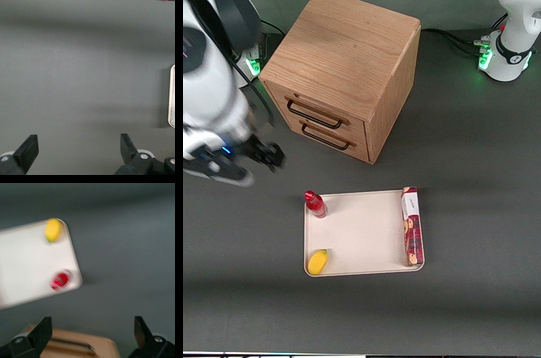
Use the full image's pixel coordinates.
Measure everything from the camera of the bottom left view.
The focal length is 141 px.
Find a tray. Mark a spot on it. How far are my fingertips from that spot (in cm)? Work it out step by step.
Where the fingertips would meet: pixel (91, 319), depth ≈ 15.5 cm
Tray: pixel (25, 270), depth ≈ 53.8 cm
Ahead = object depth - fingertip depth = 53.8 - 15.5 = 38.3 cm
Right of the fingertips ≈ -27.8 cm
Down from the fingertips ≈ -5.3 cm
Distance = sqrt(ahead^2 + right^2 + down^2) = sqrt(38.3^2 + (-27.8)^2 + (-5.3)^2) = 47.6 cm
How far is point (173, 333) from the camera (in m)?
0.63
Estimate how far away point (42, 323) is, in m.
0.12
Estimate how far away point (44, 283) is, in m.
0.55
